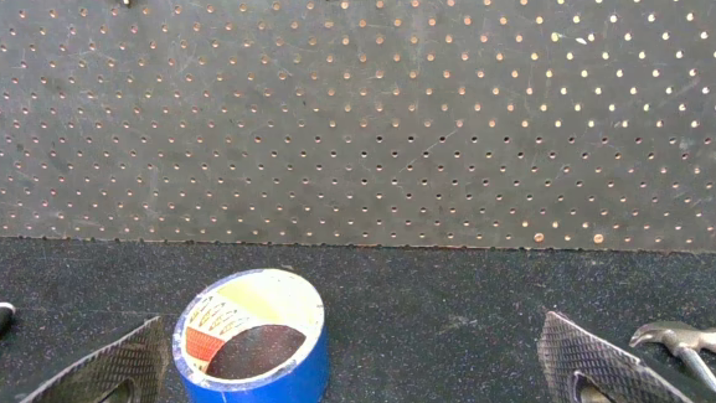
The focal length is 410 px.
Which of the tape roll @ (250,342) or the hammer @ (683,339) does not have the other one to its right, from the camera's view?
the hammer

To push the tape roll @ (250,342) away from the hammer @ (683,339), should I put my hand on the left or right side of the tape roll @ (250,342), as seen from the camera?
right

